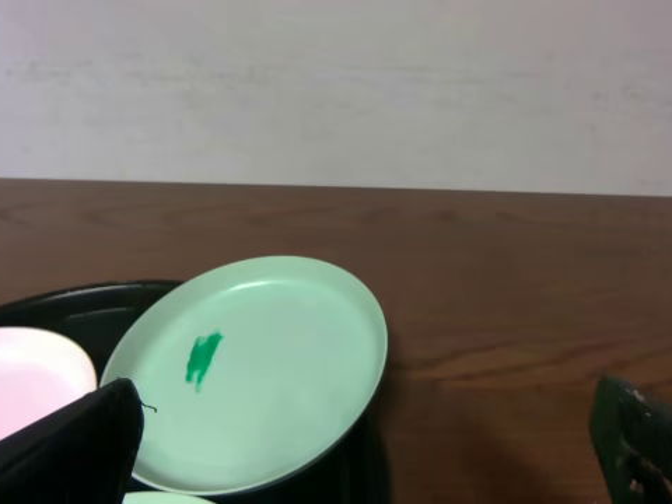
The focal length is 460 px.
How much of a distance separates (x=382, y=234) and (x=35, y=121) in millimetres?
462

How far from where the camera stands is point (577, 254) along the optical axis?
46.0 cm

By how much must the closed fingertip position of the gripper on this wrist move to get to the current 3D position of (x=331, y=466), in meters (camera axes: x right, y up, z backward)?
(-0.007, -0.087, -0.162)

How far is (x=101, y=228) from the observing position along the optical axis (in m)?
0.517

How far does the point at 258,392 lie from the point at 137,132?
1.394 ft

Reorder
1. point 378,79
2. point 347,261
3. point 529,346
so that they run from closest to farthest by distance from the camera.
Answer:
point 529,346
point 347,261
point 378,79

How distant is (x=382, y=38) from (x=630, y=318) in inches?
14.99

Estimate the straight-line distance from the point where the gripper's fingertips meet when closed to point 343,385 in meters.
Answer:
0.194

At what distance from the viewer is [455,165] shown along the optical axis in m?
0.581

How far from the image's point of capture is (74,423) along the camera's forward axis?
0.077 meters

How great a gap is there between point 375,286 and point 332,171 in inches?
8.90

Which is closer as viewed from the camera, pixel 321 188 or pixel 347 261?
pixel 347 261

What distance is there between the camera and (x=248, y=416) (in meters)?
0.281

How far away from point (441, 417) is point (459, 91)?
0.392 metres

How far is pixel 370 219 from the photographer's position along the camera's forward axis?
20.96 inches

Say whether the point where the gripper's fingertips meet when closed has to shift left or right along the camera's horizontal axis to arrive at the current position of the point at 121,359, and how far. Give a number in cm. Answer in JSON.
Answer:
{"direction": "left", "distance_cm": 14.8}

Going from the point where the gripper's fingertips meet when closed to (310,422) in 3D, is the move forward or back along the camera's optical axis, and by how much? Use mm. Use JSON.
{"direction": "forward", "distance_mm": 174}

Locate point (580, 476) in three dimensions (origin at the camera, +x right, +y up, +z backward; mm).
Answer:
(140, -128, -252)

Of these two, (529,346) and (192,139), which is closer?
(529,346)

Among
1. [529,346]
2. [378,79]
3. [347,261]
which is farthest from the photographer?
[378,79]

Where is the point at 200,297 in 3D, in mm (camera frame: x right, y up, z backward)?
(-105, -35, -359)

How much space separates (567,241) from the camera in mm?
483

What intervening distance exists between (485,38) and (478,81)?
47 millimetres

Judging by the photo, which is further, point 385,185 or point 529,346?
point 385,185

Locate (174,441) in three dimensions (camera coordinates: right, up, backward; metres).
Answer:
(-0.095, -0.112, -0.271)

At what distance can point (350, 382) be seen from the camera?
281 mm

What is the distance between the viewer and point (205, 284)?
362 mm
